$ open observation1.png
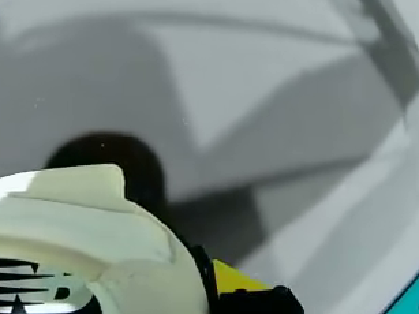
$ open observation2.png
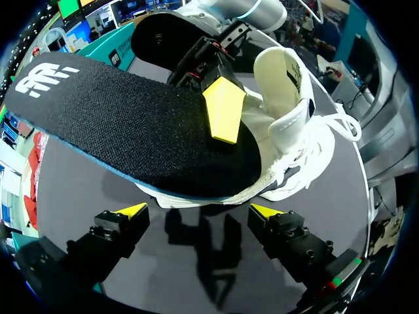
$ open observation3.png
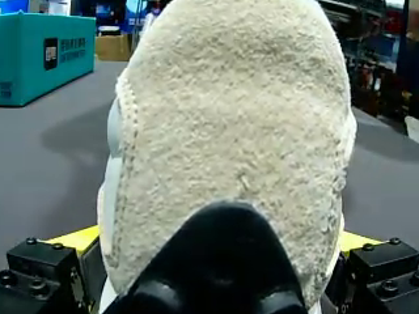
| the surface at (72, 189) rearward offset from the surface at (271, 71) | 119mm |
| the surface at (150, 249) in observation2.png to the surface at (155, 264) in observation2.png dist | 24mm |
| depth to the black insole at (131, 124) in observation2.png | 60mm |
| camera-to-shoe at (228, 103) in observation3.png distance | 66mm |
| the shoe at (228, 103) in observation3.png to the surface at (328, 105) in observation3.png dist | 27mm |
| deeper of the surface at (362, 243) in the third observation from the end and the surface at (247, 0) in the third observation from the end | the surface at (362, 243) in the third observation from the end |
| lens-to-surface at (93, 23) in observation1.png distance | 154mm |
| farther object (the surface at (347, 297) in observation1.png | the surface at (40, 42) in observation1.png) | the surface at (347, 297) in observation1.png |
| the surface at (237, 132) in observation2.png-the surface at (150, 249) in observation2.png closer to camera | the surface at (237, 132) in observation2.png |
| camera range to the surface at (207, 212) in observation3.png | 62mm |
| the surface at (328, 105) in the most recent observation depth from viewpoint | 68mm |
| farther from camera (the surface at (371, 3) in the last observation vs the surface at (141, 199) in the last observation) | the surface at (371, 3) in the last observation |
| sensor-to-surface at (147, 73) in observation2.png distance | 309mm |
